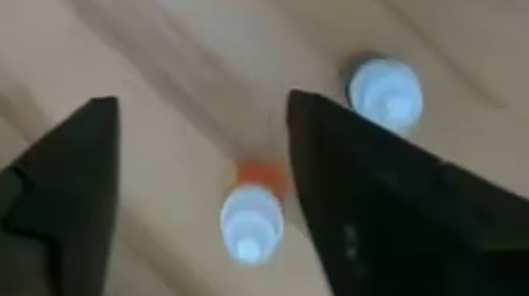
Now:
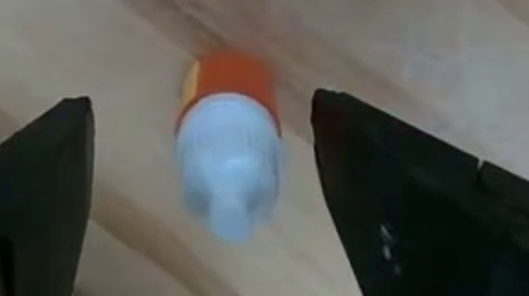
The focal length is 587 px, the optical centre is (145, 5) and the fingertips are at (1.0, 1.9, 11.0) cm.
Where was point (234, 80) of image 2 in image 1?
[257, 177]
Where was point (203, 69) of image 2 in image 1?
[238, 170]
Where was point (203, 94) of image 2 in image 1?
[238, 184]
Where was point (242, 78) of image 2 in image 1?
[263, 178]
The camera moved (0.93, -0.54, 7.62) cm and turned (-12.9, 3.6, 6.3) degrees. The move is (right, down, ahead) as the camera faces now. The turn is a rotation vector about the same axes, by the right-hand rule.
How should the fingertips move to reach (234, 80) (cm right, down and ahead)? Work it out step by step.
Same point in image 1: (257, 177)
Lens distortion: small
Corrected for the turn = (257, 177) rotated by (12.9, -3.6, -6.3) degrees = (226, 29)
Parallax in y = 29 − 80 = -51 px
Pixels from centre = 29 − 5 = 24 px
Depth = (focal length × move down − pixels from centre × move ahead) ÷ parallax = (587 × (-0.54) − 24 × 7.62) ÷ (-51) = (-316.98 − 182.88) ÷ (-51) = -499.86 ÷ (-51) = 9.8 cm
Right of the camera = (x − centre x) × depth ÷ focal length = (234 − 145) × 9.8 ÷ 587 = 1.5 cm
Down from the camera = (y − centre y) × depth ÷ focal length = (80 − 5) × 9.8 ÷ 587 = 1.3 cm
Offset = (right, down, depth) − fingertips = (1.5, 1.3, 9.8) − (1.0, 1.9, 11.0) = (0.5, -0.6, -1.2) cm
Would the fingertips close on that exact spot? maybe
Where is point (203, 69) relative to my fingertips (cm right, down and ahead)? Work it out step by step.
Same point in image 1: (238, 170)
Lens distortion: small
Corrected for the turn = (238, 170) rotated by (12.9, -3.6, -6.3) degrees = (208, 25)
Parallax in y = 25 − 69 = -44 px
Pixels from centre = 25 − 5 = 20 px
Depth = (focal length × move down − pixels from centre × move ahead) ÷ parallax = (587 × (-0.54) − 20 × 7.62) ÷ (-44) = (-316.98 − 152.4) ÷ (-44) = -469.38 ÷ (-44) = 10.7 cm
Right of the camera = (x − centre x) × depth ÷ focal length = (203 − 145) × 10.7 ÷ 587 = 1.1 cm
Down from the camera = (y − centre y) × depth ÷ focal length = (69 − 5) × 10.7 ÷ 587 = 1.2 cm
Offset = (right, down, depth) − fingertips = (1.1, 1.2, 10.7) − (1.0, 1.9, 11.0) = (0.1, -0.7, -0.3) cm
Would the fingertips close on that exact spot? yes
